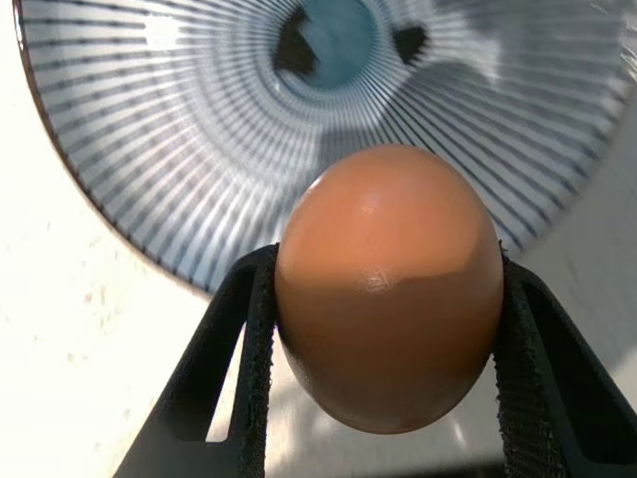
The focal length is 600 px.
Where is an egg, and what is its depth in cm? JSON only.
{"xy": [387, 256], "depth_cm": 9.5}
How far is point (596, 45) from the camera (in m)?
0.187
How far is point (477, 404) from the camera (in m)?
0.279
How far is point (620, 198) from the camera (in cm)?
23.8
